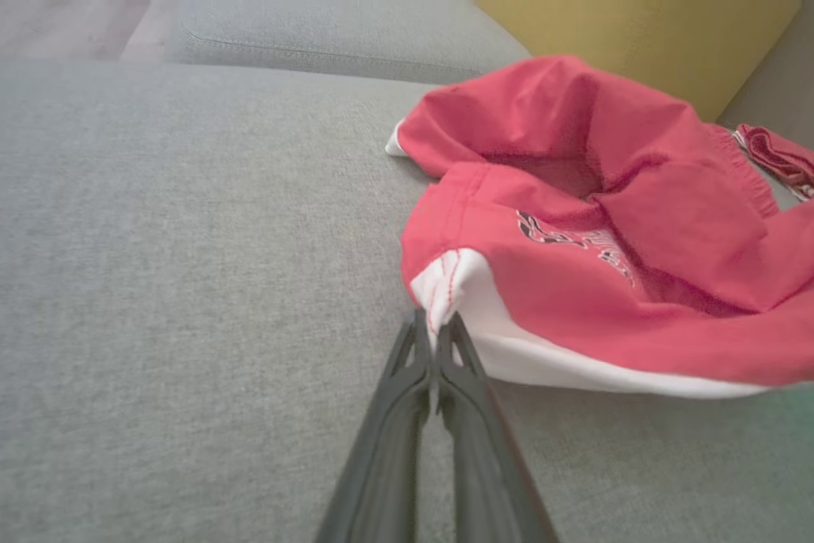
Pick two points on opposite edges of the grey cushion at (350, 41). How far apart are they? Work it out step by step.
Actual span ≈ 51.0 cm
Edges: (170, 41), (517, 41)
Span in pixels = 517 − 170 = 347 px
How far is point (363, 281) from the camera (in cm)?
15.3
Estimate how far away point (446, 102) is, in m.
0.19
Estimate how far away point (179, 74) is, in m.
0.25
